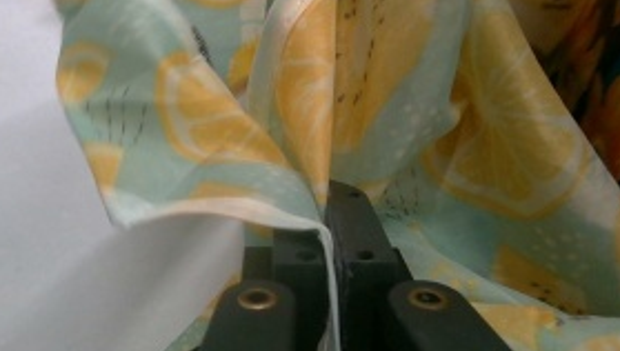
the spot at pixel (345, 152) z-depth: 12 cm.
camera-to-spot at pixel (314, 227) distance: 9 cm.
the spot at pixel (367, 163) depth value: 12 cm.
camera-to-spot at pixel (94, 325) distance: 15 cm.
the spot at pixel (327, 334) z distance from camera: 8 cm.
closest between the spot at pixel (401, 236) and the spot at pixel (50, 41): The spot at pixel (401, 236).
